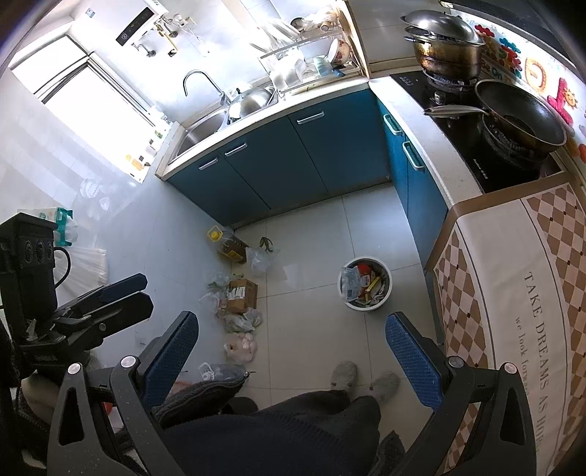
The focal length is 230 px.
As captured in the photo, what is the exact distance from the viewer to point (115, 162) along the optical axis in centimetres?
88.8

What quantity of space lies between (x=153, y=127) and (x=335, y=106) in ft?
3.861

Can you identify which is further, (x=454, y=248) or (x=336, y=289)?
(x=336, y=289)

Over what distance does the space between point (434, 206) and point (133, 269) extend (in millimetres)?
1267

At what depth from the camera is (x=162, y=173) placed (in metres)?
1.156

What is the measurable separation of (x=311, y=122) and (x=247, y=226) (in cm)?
101.3

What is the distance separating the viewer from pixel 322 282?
4.288 feet

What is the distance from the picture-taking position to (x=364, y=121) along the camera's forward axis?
93.5 centimetres

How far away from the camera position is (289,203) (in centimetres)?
151.1

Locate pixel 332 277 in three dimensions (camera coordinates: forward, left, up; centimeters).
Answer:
(129.3, -24.4, -17.0)

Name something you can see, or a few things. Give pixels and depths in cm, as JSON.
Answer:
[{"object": "cardboard box", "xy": [241, 294], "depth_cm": 134.7}, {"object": "oil bottle", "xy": [229, 243], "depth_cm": 147.5}]

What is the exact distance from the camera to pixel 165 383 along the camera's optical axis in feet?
0.250

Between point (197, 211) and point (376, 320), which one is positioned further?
point (197, 211)

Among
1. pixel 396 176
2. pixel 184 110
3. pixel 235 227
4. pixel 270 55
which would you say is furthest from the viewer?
pixel 235 227

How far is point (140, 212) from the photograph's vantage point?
100.4 centimetres

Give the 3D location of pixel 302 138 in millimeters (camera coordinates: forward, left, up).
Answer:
(1038, -62, 546)

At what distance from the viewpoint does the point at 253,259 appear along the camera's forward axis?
4.492ft

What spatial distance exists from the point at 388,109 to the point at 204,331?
145.5 cm
